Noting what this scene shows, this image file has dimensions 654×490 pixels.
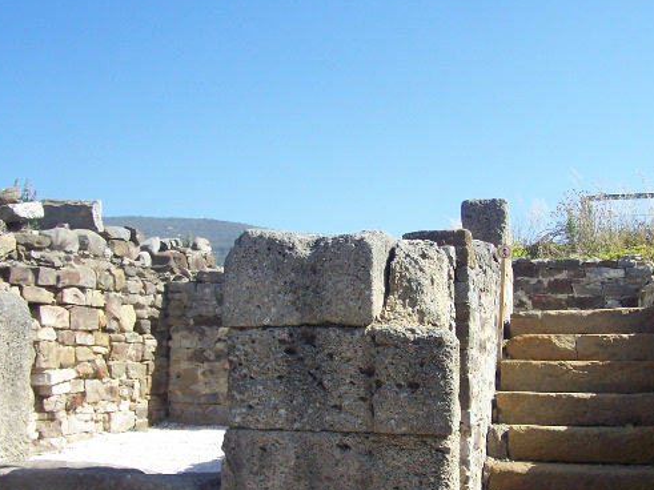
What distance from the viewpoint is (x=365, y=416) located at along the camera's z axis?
13.1 ft

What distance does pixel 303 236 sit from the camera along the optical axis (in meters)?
4.31

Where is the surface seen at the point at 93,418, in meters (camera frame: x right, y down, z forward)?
(-2.64, 1.97, 8.76)

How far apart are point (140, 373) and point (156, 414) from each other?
672 millimetres

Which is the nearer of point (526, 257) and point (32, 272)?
point (32, 272)

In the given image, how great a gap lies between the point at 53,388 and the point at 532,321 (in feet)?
16.1

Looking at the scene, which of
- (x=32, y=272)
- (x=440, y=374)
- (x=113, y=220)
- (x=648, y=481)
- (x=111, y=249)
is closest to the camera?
(x=440, y=374)

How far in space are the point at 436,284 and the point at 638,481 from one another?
218cm

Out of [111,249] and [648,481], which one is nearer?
[648,481]

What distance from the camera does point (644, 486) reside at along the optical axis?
16.9ft

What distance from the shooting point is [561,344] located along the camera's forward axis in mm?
6679

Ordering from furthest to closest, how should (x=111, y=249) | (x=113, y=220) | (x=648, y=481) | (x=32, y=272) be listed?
1. (x=113, y=220)
2. (x=111, y=249)
3. (x=32, y=272)
4. (x=648, y=481)

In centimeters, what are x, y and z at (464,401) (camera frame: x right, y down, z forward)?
(88, 100, 490)

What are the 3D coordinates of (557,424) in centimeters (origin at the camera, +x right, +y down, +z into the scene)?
(179, 139, 593)

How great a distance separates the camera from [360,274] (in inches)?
160

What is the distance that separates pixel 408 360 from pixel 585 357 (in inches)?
128

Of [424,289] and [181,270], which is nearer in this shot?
[424,289]

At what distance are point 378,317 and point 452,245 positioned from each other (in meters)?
1.18

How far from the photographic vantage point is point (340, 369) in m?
4.06

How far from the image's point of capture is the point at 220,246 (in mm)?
49928

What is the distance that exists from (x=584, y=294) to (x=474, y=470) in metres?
5.27

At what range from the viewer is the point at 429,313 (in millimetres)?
4258

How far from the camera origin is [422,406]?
12.8 ft
